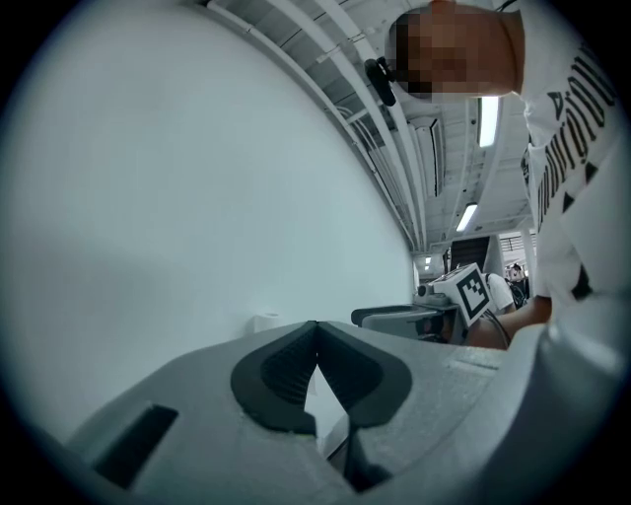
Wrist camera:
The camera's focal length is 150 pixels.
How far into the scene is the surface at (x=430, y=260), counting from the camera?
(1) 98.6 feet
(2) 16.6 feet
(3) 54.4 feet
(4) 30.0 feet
2
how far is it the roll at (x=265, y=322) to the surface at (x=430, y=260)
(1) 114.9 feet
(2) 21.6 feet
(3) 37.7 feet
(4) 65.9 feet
2
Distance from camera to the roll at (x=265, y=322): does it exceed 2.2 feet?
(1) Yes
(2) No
2
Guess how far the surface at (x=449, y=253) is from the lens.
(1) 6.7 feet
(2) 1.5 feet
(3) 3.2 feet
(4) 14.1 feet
4
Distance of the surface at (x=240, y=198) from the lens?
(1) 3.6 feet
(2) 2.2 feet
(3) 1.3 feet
3
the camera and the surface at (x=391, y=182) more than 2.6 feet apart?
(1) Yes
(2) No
1
